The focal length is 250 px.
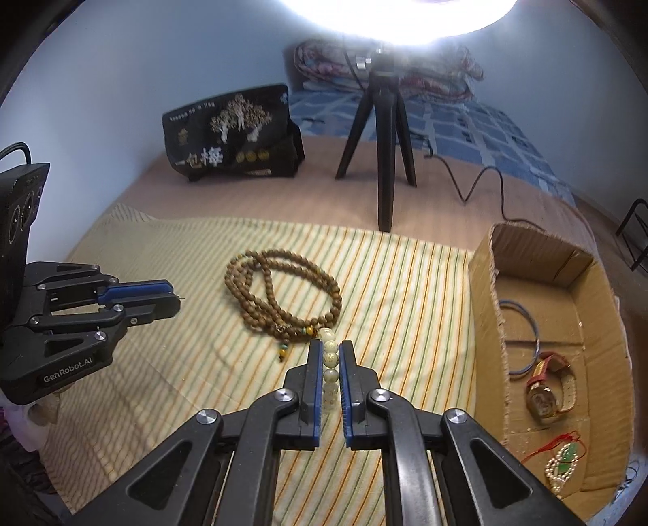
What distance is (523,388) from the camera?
0.15 metres

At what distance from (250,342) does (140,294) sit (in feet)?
0.33

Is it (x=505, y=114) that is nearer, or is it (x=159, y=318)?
(x=159, y=318)

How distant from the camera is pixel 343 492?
0.411ft

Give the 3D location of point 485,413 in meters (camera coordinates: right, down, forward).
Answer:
(0.107, 0.089, 0.124)

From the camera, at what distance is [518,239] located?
7.23 inches

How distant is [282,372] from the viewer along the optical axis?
0.18m

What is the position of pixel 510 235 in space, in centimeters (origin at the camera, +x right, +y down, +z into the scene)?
(17.3, -4.2, 18.4)

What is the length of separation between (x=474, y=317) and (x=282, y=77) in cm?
112.0

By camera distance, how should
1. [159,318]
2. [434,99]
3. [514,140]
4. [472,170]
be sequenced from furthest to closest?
1. [434,99]
2. [514,140]
3. [472,170]
4. [159,318]

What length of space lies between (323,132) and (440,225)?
14.08 inches

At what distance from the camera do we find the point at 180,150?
324mm

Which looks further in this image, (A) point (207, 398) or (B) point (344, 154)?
(B) point (344, 154)

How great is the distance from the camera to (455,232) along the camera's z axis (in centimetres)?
26.7

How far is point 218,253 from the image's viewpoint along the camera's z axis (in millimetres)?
262

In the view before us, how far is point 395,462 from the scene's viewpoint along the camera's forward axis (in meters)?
0.05

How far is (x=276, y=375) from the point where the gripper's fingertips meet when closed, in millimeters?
74

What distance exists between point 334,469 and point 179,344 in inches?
6.70

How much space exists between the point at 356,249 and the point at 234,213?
17.0 cm

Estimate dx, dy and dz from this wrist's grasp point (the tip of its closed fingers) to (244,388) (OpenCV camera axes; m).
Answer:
(-0.064, 0.048, 0.046)

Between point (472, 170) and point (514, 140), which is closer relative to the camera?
point (472, 170)

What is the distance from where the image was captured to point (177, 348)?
0.20 meters

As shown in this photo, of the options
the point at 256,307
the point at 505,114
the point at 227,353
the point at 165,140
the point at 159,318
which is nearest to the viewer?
the point at 159,318

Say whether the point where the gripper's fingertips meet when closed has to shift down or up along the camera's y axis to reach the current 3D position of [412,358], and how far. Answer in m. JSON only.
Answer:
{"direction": "down", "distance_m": 0.025}

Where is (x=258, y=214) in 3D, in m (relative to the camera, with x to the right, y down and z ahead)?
(-0.085, -0.084, 0.302)

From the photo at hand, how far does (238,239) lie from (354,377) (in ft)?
0.76

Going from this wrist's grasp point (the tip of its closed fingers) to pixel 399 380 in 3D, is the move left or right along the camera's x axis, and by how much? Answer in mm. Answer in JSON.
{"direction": "right", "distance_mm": 55}
